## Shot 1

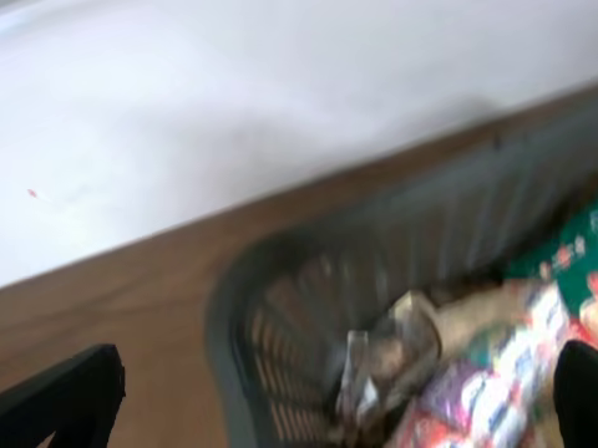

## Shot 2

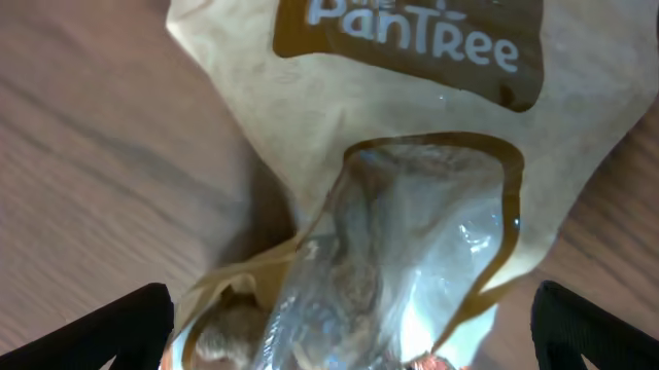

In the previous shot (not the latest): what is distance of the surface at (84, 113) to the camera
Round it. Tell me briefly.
Somewhere near 47 cm.

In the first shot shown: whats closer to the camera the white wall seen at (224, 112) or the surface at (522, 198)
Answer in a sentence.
That's the surface at (522, 198).

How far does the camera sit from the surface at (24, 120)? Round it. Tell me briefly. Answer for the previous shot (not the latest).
46 cm from the camera.

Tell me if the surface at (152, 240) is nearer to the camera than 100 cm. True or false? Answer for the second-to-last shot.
True

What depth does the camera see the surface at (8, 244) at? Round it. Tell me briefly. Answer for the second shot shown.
Roughly 16 cm from the viewpoint.

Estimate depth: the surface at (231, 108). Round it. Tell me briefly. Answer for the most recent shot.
Estimated at 13 cm.

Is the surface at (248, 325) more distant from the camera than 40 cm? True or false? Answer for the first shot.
False

